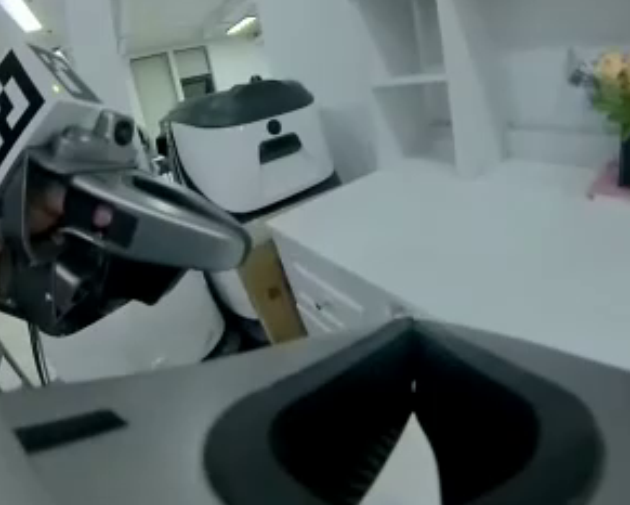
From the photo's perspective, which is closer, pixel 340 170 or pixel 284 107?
pixel 284 107

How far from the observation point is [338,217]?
2.345 feet

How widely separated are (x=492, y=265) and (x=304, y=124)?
0.926m

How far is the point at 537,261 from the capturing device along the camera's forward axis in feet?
1.311

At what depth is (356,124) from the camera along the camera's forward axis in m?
1.267

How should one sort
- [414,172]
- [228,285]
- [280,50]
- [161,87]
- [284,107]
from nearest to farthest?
[414,172] → [284,107] → [228,285] → [280,50] → [161,87]

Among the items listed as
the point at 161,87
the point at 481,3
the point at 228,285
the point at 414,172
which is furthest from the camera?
the point at 161,87

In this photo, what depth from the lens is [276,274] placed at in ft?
3.142

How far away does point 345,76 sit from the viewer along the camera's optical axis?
1182mm

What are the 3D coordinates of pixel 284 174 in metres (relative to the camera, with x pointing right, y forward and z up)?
(-0.114, 1.174, 0.271)

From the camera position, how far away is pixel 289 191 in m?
1.200

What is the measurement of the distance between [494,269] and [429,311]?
11.7 cm

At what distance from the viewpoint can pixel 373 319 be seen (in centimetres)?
55.8

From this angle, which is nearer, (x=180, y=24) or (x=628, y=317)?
(x=628, y=317)

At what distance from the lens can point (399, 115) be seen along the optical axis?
2.798ft

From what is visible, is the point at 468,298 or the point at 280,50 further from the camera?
the point at 280,50

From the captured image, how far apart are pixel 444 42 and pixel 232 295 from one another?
108.2cm

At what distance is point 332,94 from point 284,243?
869mm

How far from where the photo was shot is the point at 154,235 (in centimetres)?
19.1

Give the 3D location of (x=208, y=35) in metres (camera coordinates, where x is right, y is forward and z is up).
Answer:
(-2.053, 4.985, 3.520)

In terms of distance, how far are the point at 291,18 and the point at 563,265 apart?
1.539m

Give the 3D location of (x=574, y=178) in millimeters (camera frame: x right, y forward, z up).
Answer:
(547, 537, 134)

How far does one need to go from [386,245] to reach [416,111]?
0.539 m
